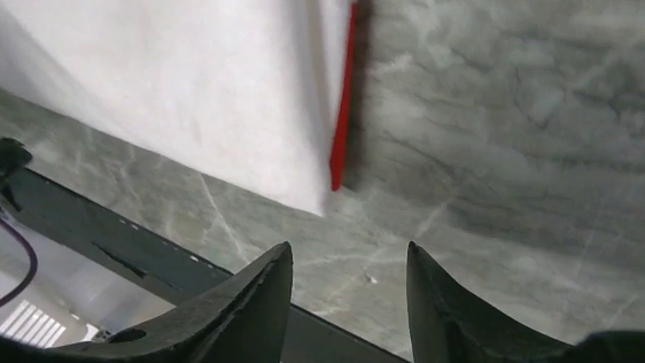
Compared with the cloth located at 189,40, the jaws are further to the right in the image.
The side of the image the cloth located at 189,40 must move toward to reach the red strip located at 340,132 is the right.
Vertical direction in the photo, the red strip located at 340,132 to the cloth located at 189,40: up.
